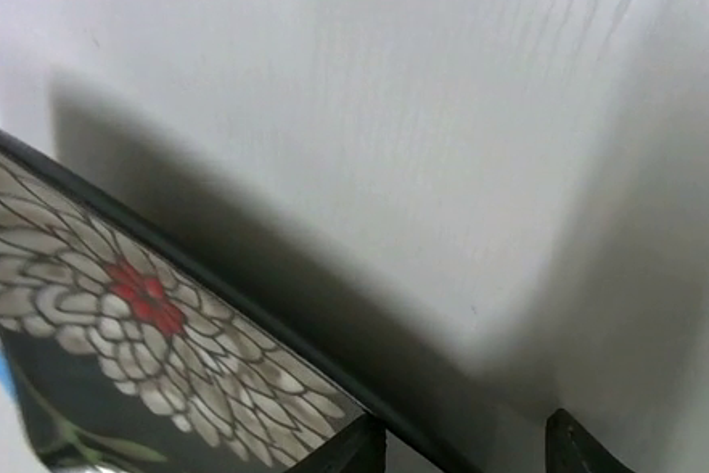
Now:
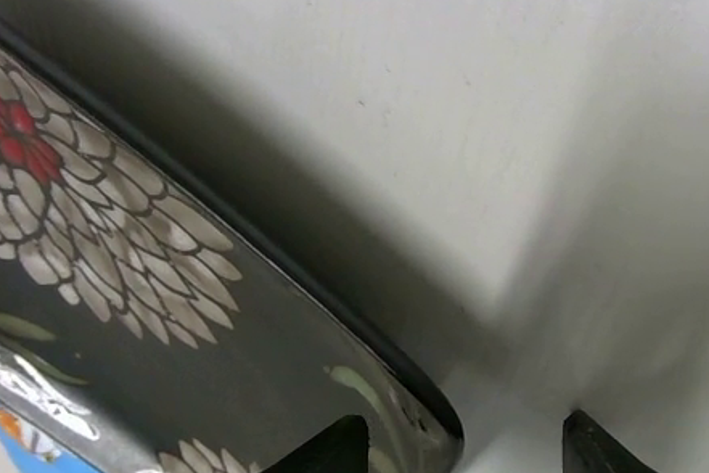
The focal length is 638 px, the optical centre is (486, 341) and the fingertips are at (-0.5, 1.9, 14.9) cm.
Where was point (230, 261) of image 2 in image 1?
[334, 402]
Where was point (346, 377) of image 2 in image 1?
out of view
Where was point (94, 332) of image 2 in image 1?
[202, 455]
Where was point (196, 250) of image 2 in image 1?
[303, 392]
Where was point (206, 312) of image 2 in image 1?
[308, 441]
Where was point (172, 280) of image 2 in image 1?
[279, 415]
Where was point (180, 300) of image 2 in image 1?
[285, 431]
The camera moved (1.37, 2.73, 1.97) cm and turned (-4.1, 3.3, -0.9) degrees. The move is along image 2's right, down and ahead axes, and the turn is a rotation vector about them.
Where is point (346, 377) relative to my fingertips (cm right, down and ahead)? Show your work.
In image 1: out of view, so can't triangulate
Depth: about 16.1 cm
Right of the camera = (x - centre x) * depth / focal length = (346 - 486) * 16.1 / 638 = -3.5 cm
Down from the camera = (y - centre y) * depth / focal length = (377 - 341) * 16.1 / 638 = 0.9 cm
Offset = (right, down, depth) - fingertips = (-3.5, 0.9, 16.1) - (-0.5, 1.9, 14.9) = (-3.0, -1.0, 1.2) cm
Between the fingers? no
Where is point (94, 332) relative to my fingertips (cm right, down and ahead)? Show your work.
In image 1: (202, 455)
Lens distortion: small
Without the rotation = (202, 455) rotated by (4.1, -3.3, 0.9) degrees = (158, 406)
Parallax in y = 406 - 332 = 74 px
Pixels from centre = 406 - 341 = 65 px
Depth = (focal length * move down - pixels from centre * move ahead) / parallax = (638 * 2.73 - 65 * 1.97) / 74 = (1741.74 - 128.05) / 74 = 1613.69 / 74 = 21.8 cm
Right of the camera: about -13.6 cm
Down from the camera: about -0.3 cm
Offset = (right, down, depth) - fingertips = (-13.6, -0.3, 21.8) - (-0.5, 1.9, 14.9) = (-13.1, -2.2, 6.9) cm
Between the fingers? no
